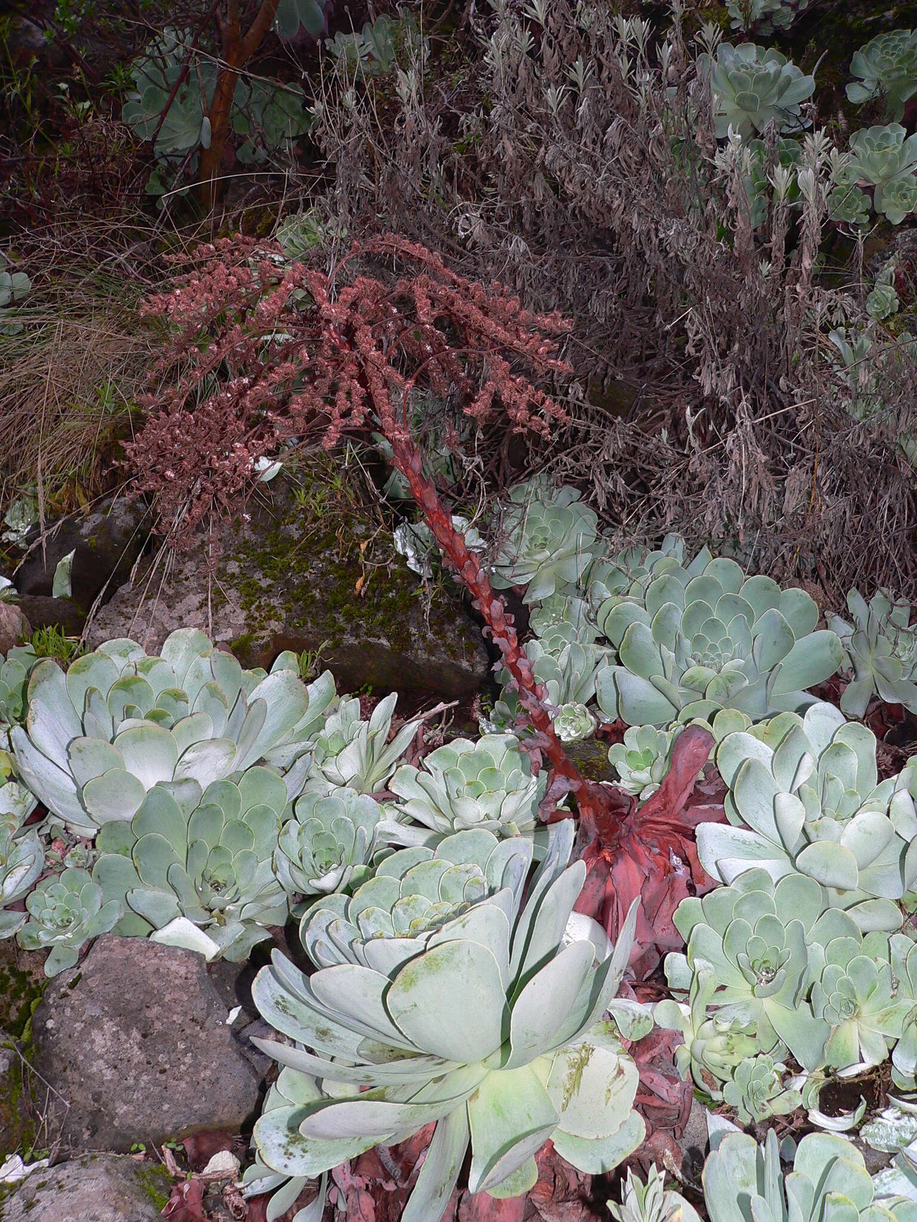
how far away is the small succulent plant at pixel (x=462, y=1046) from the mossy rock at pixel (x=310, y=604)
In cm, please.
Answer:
78.5 cm.
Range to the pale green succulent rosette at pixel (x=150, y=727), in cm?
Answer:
119.0 cm.
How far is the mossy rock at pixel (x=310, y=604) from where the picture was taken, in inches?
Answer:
63.9 in.
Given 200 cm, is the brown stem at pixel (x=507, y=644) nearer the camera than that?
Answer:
Yes.
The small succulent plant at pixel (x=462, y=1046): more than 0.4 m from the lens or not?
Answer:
Yes.
